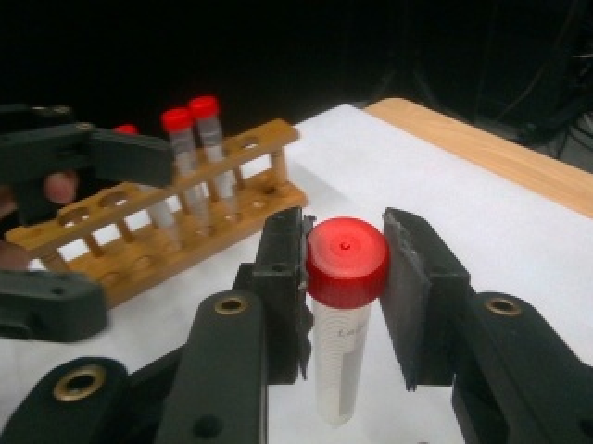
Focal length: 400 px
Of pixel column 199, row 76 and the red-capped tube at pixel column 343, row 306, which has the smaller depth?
the red-capped tube at pixel column 343, row 306
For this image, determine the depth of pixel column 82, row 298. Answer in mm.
120 mm
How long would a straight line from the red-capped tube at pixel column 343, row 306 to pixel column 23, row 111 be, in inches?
8 in
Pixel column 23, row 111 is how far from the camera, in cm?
19 cm
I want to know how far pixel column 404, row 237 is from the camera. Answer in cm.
8 cm
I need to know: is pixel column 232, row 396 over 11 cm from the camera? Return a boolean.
false
